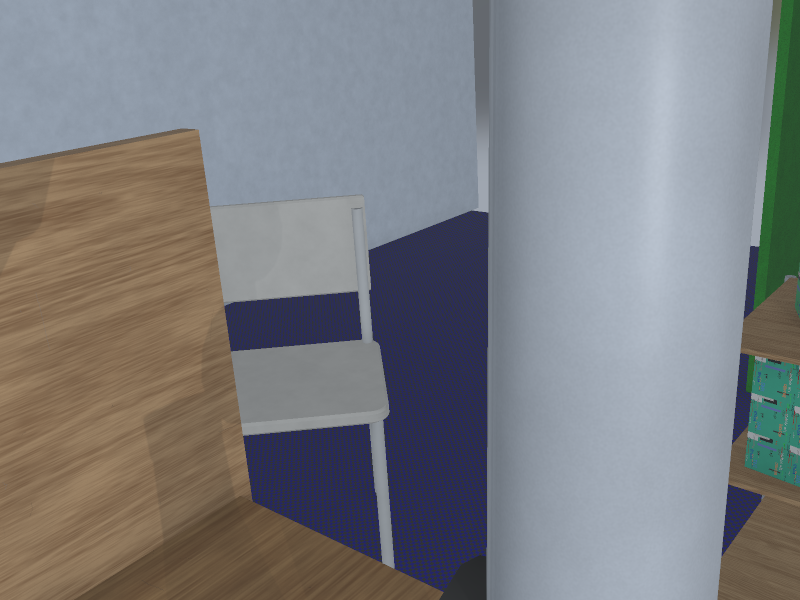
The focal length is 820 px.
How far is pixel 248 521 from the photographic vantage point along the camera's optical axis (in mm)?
680

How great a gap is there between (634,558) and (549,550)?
0.019 meters

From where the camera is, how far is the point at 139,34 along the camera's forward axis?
3282 mm

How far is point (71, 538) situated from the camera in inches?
23.28

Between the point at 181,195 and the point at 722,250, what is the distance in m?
0.503

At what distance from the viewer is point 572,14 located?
0.528 ft

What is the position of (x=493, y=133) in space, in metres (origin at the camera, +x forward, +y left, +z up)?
(0.189, -0.021, 0.038)

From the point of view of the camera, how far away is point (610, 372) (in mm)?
177

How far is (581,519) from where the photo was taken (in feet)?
0.614

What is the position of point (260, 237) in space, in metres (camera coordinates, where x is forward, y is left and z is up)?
(2.051, 0.347, 0.156)

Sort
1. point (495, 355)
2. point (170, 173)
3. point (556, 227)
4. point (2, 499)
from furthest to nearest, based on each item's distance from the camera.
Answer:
1. point (170, 173)
2. point (2, 499)
3. point (495, 355)
4. point (556, 227)

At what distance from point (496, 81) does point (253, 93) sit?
375.8 cm

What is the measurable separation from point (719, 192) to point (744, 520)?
7.144ft

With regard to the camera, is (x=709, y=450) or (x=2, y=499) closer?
(x=709, y=450)

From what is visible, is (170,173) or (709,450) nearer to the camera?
(709,450)

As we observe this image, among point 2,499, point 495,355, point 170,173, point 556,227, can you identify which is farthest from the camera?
point 170,173

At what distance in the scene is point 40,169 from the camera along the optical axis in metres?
0.527

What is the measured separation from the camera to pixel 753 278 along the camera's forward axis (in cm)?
376.3

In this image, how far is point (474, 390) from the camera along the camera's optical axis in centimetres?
288.0

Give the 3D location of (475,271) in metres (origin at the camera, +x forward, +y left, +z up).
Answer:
(4.103, -0.376, 0.142)

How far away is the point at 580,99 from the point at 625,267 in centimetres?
3.5

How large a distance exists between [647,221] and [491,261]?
0.044 metres
